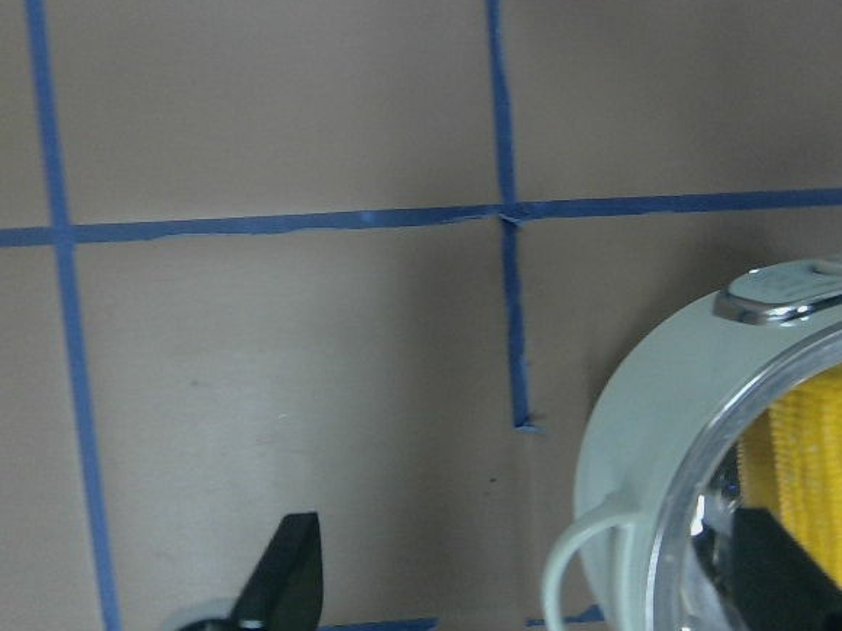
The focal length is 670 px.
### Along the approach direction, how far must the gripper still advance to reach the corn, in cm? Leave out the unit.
16.7

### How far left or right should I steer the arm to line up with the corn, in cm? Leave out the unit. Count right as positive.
15.8

